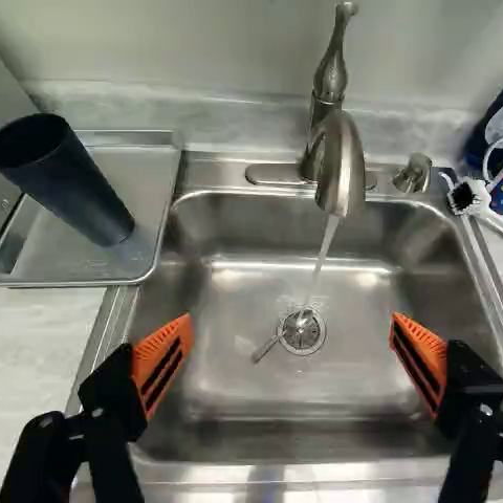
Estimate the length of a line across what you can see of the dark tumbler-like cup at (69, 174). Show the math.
Real span ≈ 8.4 cm
Opposite edges: (44, 206), (87, 152)
Span in the image = √((87 − 44)² + (206 − 152)²) = 69 px
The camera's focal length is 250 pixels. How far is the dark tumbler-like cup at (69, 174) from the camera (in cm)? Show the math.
Depth = focal length × real span ÷ span in the image = 250 × 8.4 ÷ 69 = 30.4 cm
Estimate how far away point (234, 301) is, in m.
0.583
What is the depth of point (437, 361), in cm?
12.7
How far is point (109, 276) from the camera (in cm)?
36.5
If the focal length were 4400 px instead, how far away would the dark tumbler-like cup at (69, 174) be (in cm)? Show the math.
Depth = focal length × real span ÷ span in the image = 4400 × 8.4 ÷ 69 = 535.7 cm
